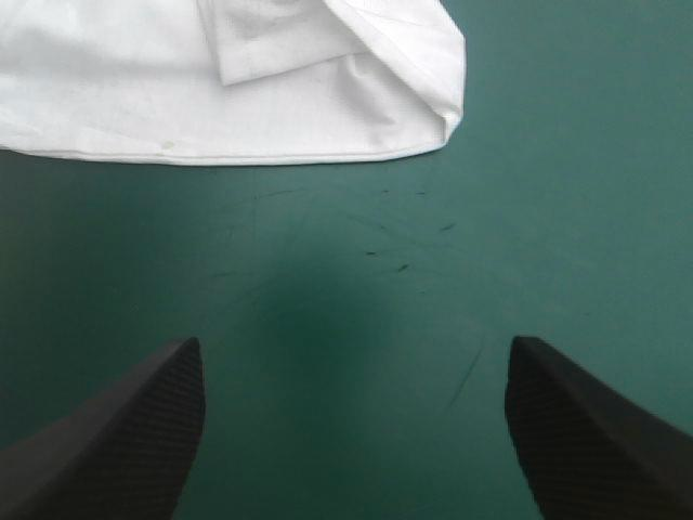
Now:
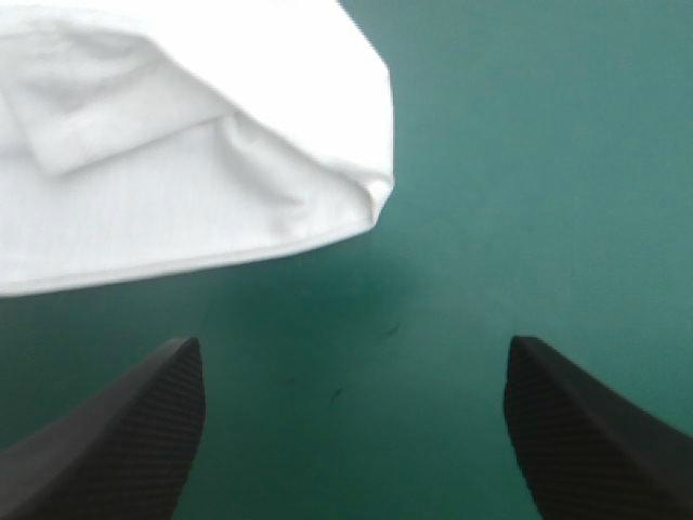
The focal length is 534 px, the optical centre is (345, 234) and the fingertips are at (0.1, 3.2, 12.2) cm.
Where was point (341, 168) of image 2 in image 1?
[427, 97]
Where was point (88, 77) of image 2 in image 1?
[267, 14]
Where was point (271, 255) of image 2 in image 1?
[367, 158]
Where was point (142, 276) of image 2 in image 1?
[275, 162]
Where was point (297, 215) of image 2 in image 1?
[389, 131]
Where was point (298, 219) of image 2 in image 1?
[390, 135]
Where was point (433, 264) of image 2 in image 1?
[484, 182]
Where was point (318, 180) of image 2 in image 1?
[408, 108]
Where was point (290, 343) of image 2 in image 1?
[372, 225]
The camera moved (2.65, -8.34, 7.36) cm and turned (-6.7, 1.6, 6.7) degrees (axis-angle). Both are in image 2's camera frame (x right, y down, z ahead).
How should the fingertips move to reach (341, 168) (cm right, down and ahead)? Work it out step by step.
In image 1: (427, 97)
Lens distortion: small
Without the rotation = (427, 97) rotated by (6.7, -1.6, -6.7) degrees = (394, 21)
Parallax in y = 21 - 168 = -147 px
Pixels from centre = 21 - 234 = -213 px
Depth = (focal length * move down - pixels from centre * move ahead) / parallax = (534 * (-8.34) - (-213) * 7.36) / (-147) = (-4453.56 - (-1567.68)) / (-147) = -2885.88 / (-147) = 19.6 cm
Right of the camera = (x - centre x) * depth / focal length = (341 - 345) * 19.6 / 534 = -0.1 cm
Down from the camera = (y - centre y) * depth / focal length = (168 - 234) * 19.6 / 534 = -2.4 cm
From the fingertips = (right, down, depth) - fingertips = (-0.1, -2.4, 19.6) - (0.1, 3.2, 12.2) = (-0.2, -5.6, 7.4) cm
Would the fingertips close on that exact spot? no
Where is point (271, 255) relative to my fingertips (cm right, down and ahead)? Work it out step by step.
In image 1: (367, 158)
Lens distortion: small
Without the rotation = (367, 158) rotated by (6.7, -1.6, -6.7) degrees = (340, 92)
Parallax in y = 92 - 255 = -163 px
Pixels from centre = 92 - 234 = -142 px
Depth = (focal length * move down - pixels from centre * move ahead) / parallax = (534 * (-8.34) - (-142) * 7.36) / (-163) = (-4453.56 - (-1045.12)) / (-163) = -3408.44 / (-163) = 20.9 cm
Right of the camera = (x - centre x) * depth / focal length = (271 - 345) * 20.9 / 534 = -2.9 cm
Down from the camera = (y - centre y) * depth / focal length = (255 - 234) * 20.9 / 534 = 0.8 cm
From the fingertips = (right, down, depth) - fingertips = (-2.9, 0.8, 20.9) - (0.1, 3.2, 12.2) = (-3.0, -2.4, 8.7) cm
Would the fingertips close on that exact spot? no
